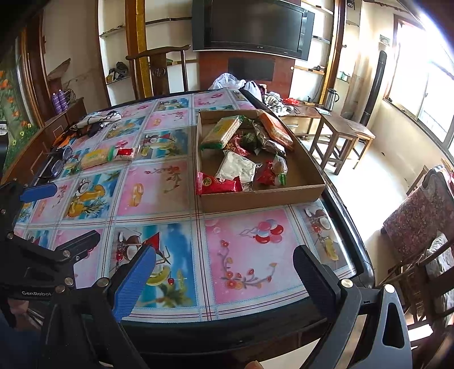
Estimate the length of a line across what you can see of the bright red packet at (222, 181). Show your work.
True size ≈ 6.6 cm
Edges: (196, 183), (239, 180)
Size in the image = √((239 - 196)² + (183 - 180)²) = 43 px
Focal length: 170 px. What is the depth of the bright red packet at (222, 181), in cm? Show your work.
Depth = focal length · true size / size in the image = 170 · 6.6 / 43 = 26.1 cm
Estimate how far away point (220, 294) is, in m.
0.189
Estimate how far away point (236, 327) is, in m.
0.160
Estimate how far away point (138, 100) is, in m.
0.661
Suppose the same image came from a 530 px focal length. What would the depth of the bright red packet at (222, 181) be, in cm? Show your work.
Depth = focal length · true size / size in the image = 530 · 6.6 / 43 = 81.3 cm
